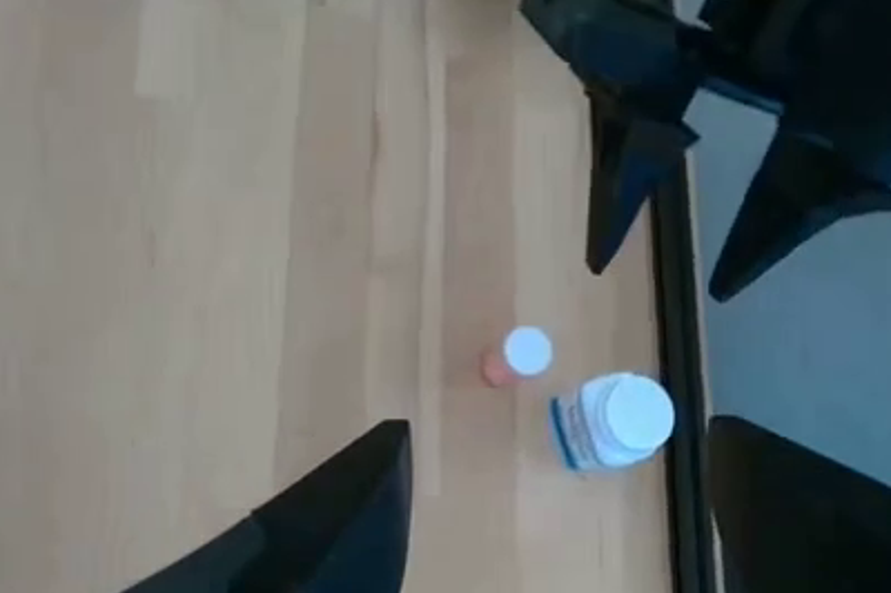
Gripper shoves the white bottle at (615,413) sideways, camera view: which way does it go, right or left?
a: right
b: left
a
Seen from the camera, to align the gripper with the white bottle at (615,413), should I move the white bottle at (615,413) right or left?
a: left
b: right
a
